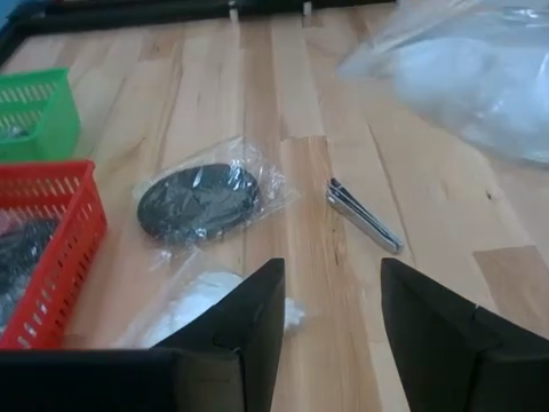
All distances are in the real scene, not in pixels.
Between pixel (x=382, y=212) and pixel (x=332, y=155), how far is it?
3 in
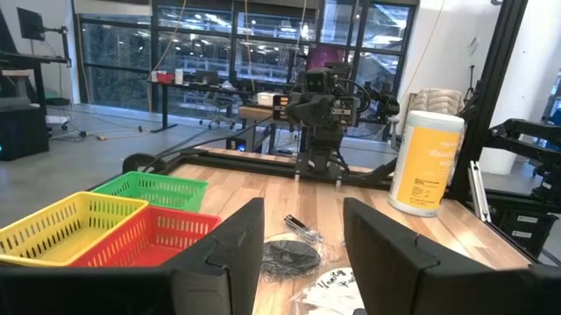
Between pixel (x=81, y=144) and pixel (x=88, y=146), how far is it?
5 in
